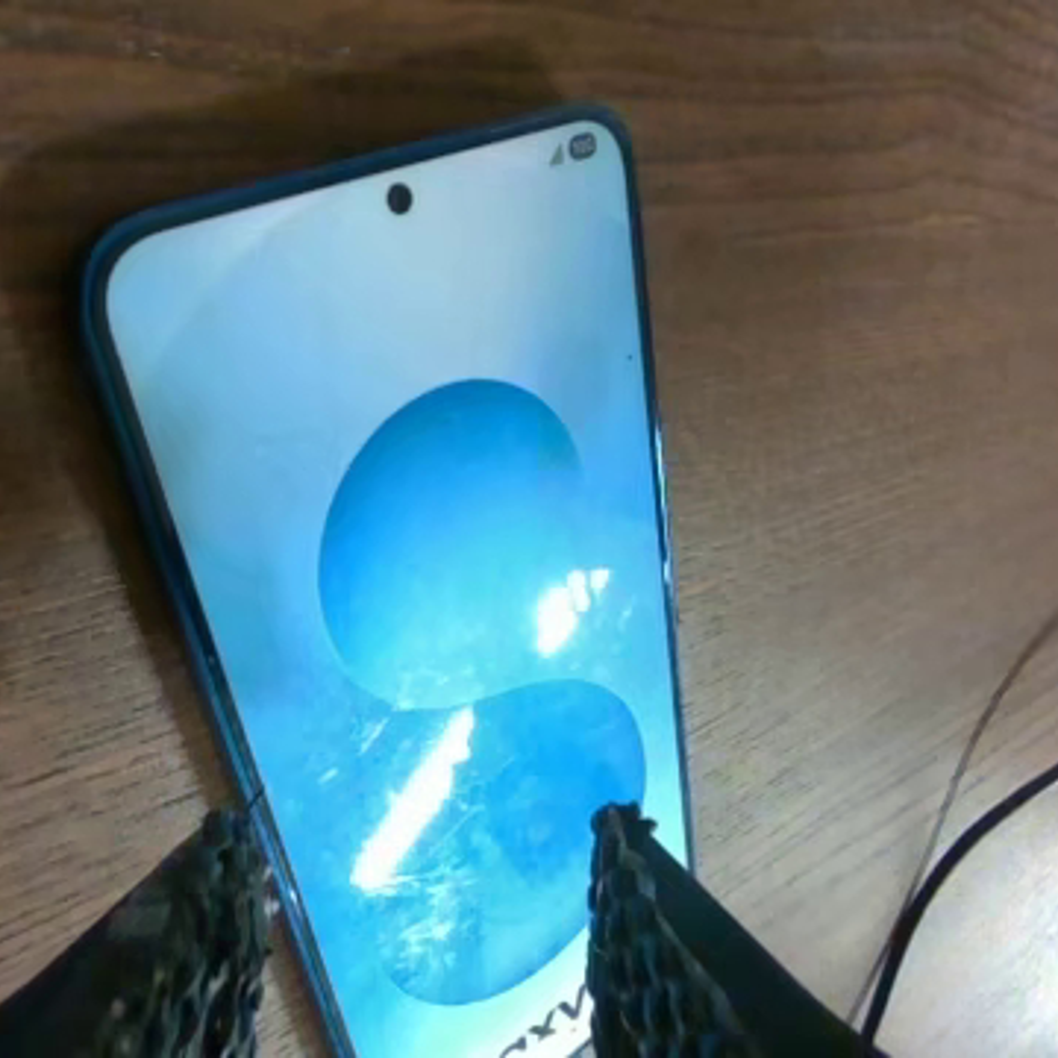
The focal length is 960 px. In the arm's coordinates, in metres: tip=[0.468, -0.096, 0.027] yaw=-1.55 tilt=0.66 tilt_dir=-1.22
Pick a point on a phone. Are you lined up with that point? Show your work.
Phone: at (368, 336)
Where the gripper would land, going straight down: (295, 752)
Gap right in the picture: about 0.010 m
Gap up in the picture: about 0.051 m
Picture right, in the arm's axes = (cos(yaw), sin(yaw)) = (cos(-1.55), sin(-1.55)) = (0.021, -1.000)
Picture up, in the arm's axes = (-sin(yaw), cos(yaw)) = (1.000, 0.021)
Move = gap right * picture right + gap up * picture up = 0.010 * (0.021, -1.000) + 0.051 * (1.000, 0.021) = (0.051, -0.009) m
New position = tip + move = (0.468, -0.096) + (0.051, -0.009) = (0.519, -0.105) m
Length of the move = sqrt(0.051^2 + (-0.009)^2) = 0.052 m
Lined up (within 0.02 m)? 0.052 >= 0.02, so no
